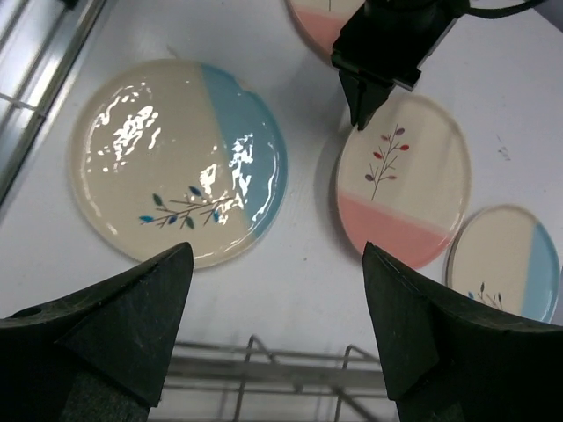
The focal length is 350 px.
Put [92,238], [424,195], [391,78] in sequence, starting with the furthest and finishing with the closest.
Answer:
[424,195] → [92,238] → [391,78]

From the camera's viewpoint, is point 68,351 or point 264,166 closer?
point 68,351

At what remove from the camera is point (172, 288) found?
0.125 metres

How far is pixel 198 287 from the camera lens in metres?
0.349

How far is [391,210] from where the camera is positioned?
1.407 ft

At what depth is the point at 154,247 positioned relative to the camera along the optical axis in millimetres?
330

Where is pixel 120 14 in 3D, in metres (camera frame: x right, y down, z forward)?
(-0.164, -0.192, 0.336)

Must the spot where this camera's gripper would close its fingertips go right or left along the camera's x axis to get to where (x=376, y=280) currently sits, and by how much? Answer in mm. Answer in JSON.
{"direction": "right", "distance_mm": 37}

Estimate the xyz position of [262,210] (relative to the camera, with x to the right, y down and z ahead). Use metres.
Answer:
(-0.027, 0.001, 0.367)

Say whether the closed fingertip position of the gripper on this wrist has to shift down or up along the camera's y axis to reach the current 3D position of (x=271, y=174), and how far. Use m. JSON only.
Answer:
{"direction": "up", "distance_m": 0.056}

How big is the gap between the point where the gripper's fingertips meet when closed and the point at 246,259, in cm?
22.4

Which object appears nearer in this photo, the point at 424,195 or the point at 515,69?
the point at 424,195

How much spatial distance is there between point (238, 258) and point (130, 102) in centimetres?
18.6

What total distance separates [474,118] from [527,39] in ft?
0.594

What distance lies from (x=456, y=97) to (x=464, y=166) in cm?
9.8

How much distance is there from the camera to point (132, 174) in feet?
1.071

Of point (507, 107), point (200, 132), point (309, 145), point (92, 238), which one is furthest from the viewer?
point (507, 107)

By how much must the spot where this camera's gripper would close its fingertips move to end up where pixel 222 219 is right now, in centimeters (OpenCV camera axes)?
(-6.2, -0.8, 20.3)

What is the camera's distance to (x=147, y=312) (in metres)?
0.103

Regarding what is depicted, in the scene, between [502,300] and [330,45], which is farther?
[502,300]

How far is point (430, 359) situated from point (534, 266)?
542 millimetres

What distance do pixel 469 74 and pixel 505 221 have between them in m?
0.217

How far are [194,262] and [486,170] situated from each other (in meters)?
0.416

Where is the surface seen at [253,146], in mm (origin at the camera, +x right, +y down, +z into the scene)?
(-36, -67, 368)

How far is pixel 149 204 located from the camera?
33.0 centimetres

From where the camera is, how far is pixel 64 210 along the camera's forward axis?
0.312 metres

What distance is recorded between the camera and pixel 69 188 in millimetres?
314
